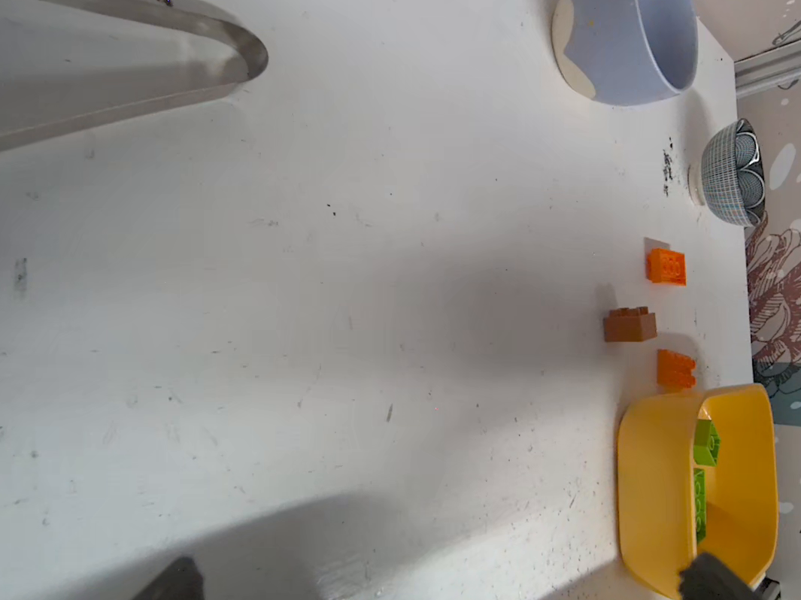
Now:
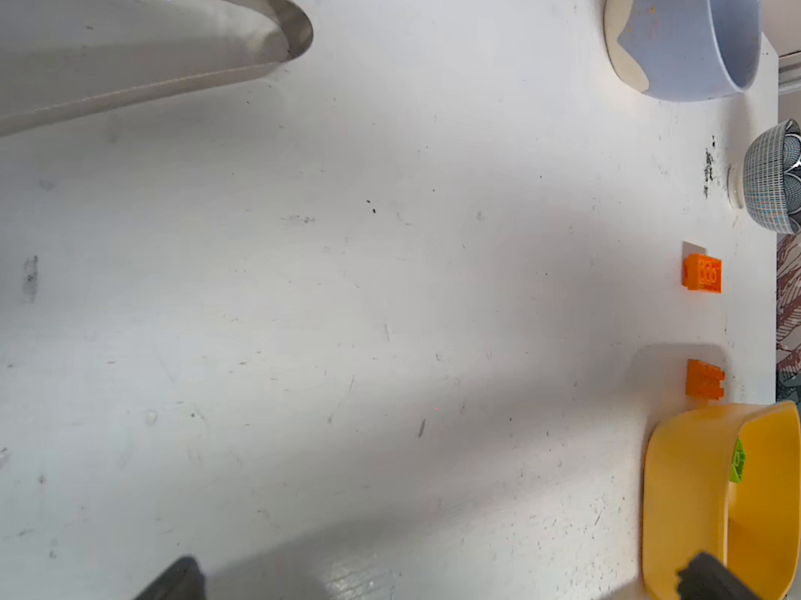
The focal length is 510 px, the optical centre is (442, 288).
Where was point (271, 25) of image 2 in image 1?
[231, 51]
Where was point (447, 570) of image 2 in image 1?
[421, 547]
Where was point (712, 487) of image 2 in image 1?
[680, 465]
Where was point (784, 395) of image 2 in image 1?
[760, 384]
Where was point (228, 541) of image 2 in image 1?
[206, 514]
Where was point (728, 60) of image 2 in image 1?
[664, 66]
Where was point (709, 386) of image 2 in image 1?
[680, 374]
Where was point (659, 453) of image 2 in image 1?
[629, 437]
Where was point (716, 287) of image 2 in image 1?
[681, 280]
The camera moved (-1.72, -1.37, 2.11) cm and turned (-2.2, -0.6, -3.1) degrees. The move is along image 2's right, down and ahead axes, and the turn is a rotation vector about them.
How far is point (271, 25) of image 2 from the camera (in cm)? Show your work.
Match in image 1: (231, 51)
Lens distortion: small, but non-square pixels can throw off triangulation
Depth by eye: about 18.7 cm
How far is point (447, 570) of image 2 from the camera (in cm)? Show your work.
Match in image 1: (421, 547)
Lens distortion: small, but non-square pixels can throw off triangulation
Depth by eye: about 25.1 cm
